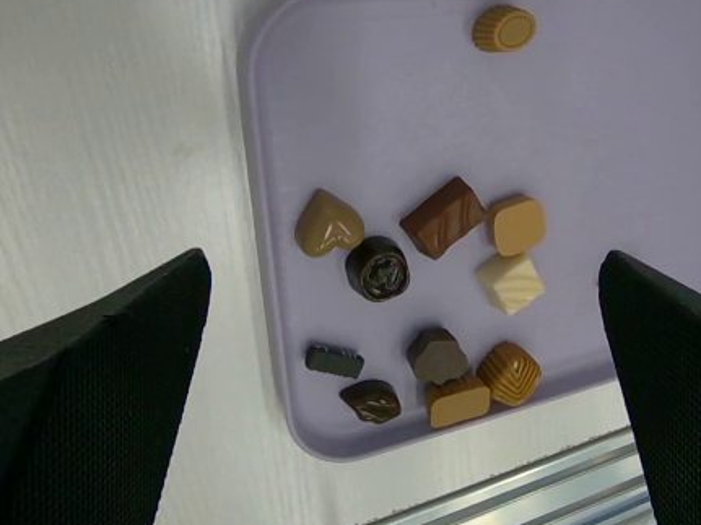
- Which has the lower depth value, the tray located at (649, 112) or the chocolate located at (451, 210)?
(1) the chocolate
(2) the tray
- (1) the chocolate
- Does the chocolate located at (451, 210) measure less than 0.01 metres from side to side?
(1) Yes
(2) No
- (2) No
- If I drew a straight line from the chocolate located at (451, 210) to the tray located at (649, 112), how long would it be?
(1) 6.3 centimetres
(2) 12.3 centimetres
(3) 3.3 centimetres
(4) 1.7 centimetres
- (2) 12.3 centimetres
